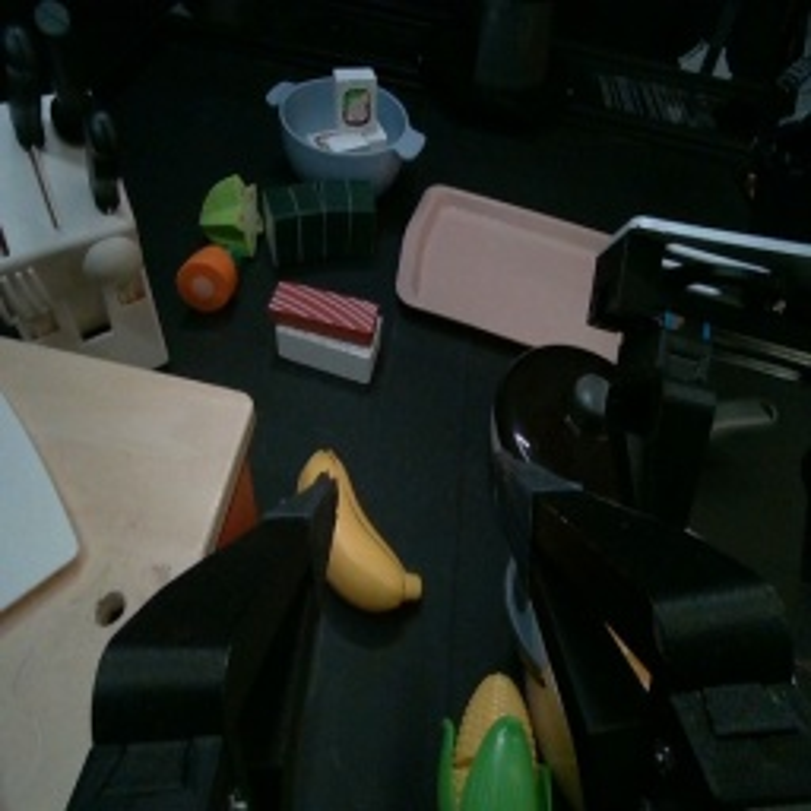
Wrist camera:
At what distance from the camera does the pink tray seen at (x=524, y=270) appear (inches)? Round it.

19 in

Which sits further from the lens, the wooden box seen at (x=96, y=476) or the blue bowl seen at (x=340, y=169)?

the blue bowl

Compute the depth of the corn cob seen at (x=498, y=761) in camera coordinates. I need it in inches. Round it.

8 in

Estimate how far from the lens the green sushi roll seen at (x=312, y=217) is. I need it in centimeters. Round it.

41 cm

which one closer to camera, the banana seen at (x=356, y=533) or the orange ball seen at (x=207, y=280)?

the banana

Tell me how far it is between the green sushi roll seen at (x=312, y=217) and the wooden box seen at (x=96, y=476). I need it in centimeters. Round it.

27 cm

